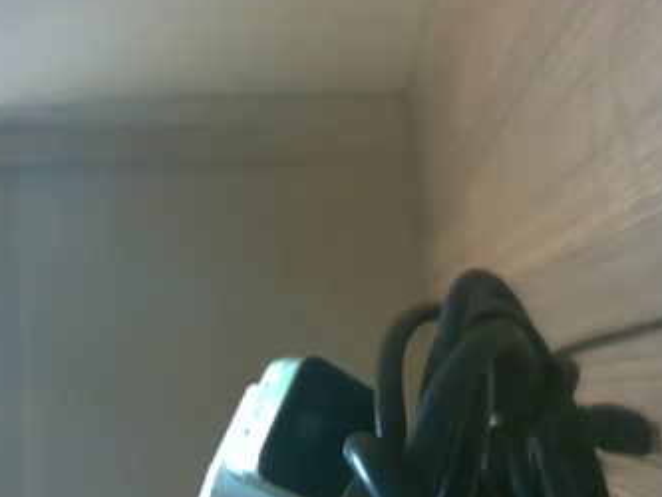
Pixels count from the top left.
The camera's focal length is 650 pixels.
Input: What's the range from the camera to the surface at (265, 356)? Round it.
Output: 0.99 m.
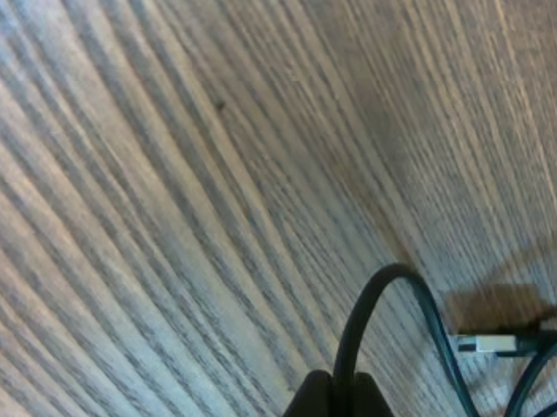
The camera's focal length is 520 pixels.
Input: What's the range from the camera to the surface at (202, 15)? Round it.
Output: 0.10 m.
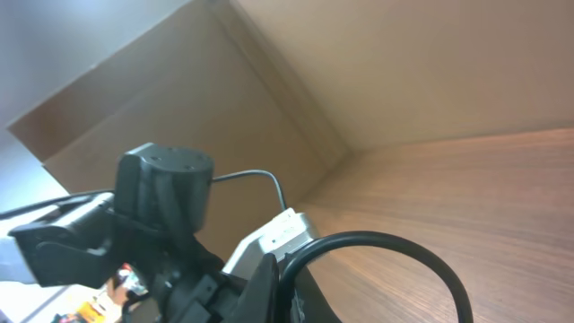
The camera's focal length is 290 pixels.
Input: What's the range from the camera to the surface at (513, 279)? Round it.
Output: 0.32 m.
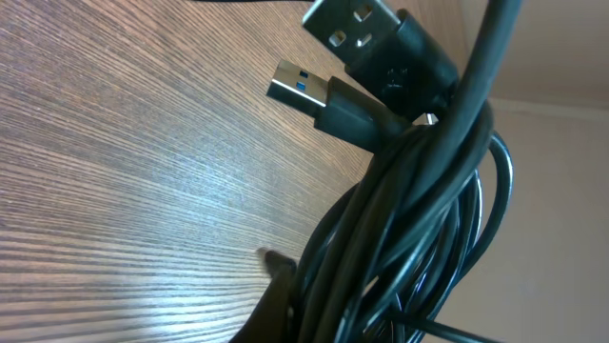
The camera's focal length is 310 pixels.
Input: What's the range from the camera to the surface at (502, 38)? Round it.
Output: 0.07 m.
